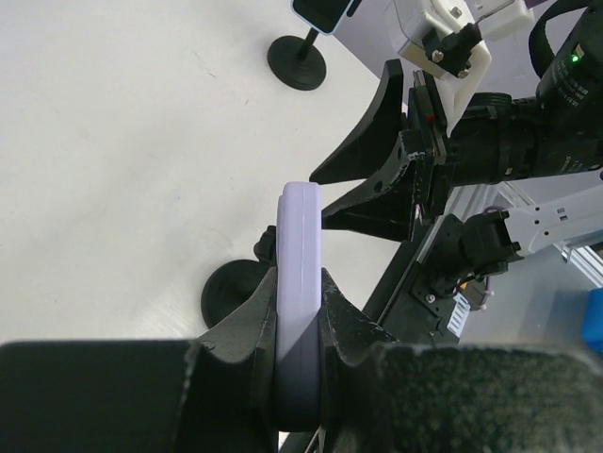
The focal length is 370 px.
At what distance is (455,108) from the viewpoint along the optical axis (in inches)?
8.41

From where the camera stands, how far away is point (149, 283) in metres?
0.441

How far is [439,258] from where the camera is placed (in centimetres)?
60.7

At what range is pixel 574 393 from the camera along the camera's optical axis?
31 millimetres

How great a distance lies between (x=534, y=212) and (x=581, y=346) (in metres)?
0.412

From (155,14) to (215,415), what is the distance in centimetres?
68.4

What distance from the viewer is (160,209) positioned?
477 millimetres

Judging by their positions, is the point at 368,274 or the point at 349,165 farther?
the point at 368,274

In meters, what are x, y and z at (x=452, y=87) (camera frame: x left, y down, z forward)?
(-0.085, -0.083, 0.209)

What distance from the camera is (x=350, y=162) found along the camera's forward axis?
0.309m

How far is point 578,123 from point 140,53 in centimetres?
56.0

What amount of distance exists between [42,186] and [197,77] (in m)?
0.273

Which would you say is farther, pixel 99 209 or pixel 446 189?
pixel 99 209

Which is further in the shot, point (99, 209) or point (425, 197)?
point (99, 209)

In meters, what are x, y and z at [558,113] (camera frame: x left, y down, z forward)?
(-0.151, -0.070, 0.217)

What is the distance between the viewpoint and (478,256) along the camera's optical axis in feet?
1.748

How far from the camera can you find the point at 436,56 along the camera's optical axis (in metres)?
0.185
